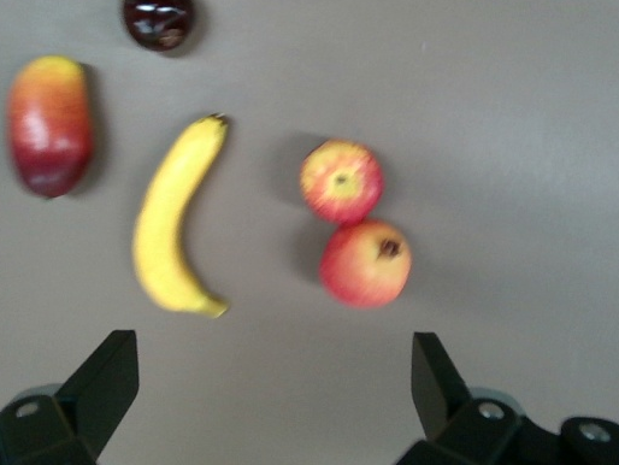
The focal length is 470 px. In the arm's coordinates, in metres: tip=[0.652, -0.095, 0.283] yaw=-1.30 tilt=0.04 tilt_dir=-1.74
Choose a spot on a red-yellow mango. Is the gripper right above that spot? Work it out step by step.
Red-yellow mango: at (51, 124)
Going straight down, the gripper lands at: (281, 214)
Offset right in the picture ≈ -0.185 m
Offset up in the picture ≈ 0.088 m
Picture right, in the arm's axes = (cos(yaw), sin(yaw)) = (cos(-1.30), sin(-1.30)) = (0.267, -0.964)
Picture up, in the arm's axes = (-sin(yaw), cos(yaw)) = (0.964, 0.267)
Move = offset right × picture right + offset up × picture up = -0.185 × (0.267, -0.964) + 0.088 × (0.964, 0.267) = (0.035, 0.202) m
New position = tip + move = (0.652, -0.095) + (0.035, 0.202) = (0.687, 0.107) m
Distance to move = √(0.035² + 0.202²) = 0.205 m
Lined up (within 0.02 m)? 0.205 ≥ 0.02, so no
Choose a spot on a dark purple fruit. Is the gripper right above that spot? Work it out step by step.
Dark purple fruit: at (159, 13)
Going straight down, the gripper lands at: (281, 214)
Offset right in the picture ≈ -0.093 m
Offset up in the picture ≈ 0.174 m
Picture right, in the arm's axes = (cos(yaw), sin(yaw)) = (cos(-1.30), sin(-1.30)) = (0.267, -0.964)
Picture up, in the arm's axes = (-sin(yaw), cos(yaw)) = (0.964, 0.267)
Move = offset right × picture right + offset up × picture up = -0.093 × (0.267, -0.964) + 0.174 × (0.964, 0.267) = (0.143, 0.136) m
New position = tip + move = (0.652, -0.095) + (0.143, 0.136) = (0.795, 0.041) m
Distance to move = √(0.143² + 0.136²) = 0.197 m
Lined up (within 0.02 m)? 0.197 ≥ 0.02, so no
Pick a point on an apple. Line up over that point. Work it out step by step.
Apple: at (341, 180)
Going straight down, the gripper lands at: (281, 214)
Offset right in the picture ≈ 0.050 m
Offset up in the picture ≈ 0.039 m
Picture right, in the arm's axes = (cos(yaw), sin(yaw)) = (cos(-1.30), sin(-1.30)) = (0.267, -0.964)
Picture up, in the arm's axes = (-sin(yaw), cos(yaw)) = (0.964, 0.267)
Move = offset right × picture right + offset up × picture up = 0.050 × (0.267, -0.964) + 0.039 × (0.964, 0.267) = (0.051, -0.038) m
New position = tip + move = (0.652, -0.095) + (0.051, -0.038) = (0.703, -0.133) m
Distance to move = √(0.051² + (-0.038)²) = 0.064 m
Lined up before moving (within 0.02 m)? 0.064 ≥ 0.02, so no
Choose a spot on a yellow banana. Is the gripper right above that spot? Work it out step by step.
Yellow banana: at (174, 218)
Going straight down, the gripper lands at: (281, 214)
Offset right in the picture ≈ -0.094 m
Offset up in the picture ≈ 0.004 m
Picture right, in the arm's axes = (cos(yaw), sin(yaw)) = (cos(-1.30), sin(-1.30)) = (0.267, -0.964)
Picture up, in the arm's axes = (-sin(yaw), cos(yaw)) = (0.964, 0.267)
Move = offset right × picture right + offset up × picture up = -0.094 × (0.267, -0.964) + 0.004 × (0.964, 0.267) = (-0.021, 0.092) m
New position = tip + move = (0.652, -0.095) + (-0.021, 0.092) = (0.631, -0.003) m
Distance to move = √((-0.021)² + 0.092²) = 0.094 m
Lined up (within 0.02 m)? 0.094 ≥ 0.02, so no
